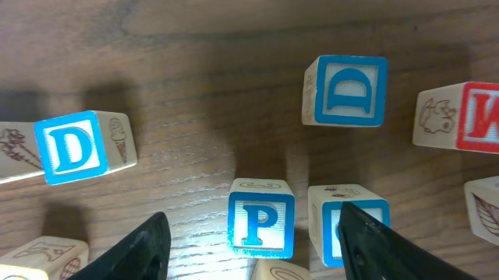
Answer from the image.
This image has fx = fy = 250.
Q1. What's the approach-axis offset to the block at pixel <260, 220> from the fingertips (centimeters)?
A1. 1.6cm.

Q2. Relative to the gripper's current aim, how far over and up or down is the wooden cube at pixel <51, 257> (centimeters)?
A2. 9.9cm left, 3.7cm down.

Q3. Forward distance along the tool axis, fingertips to the wooden cube at pixel <51, 257> (centimeters)?
A3. 1.8cm.

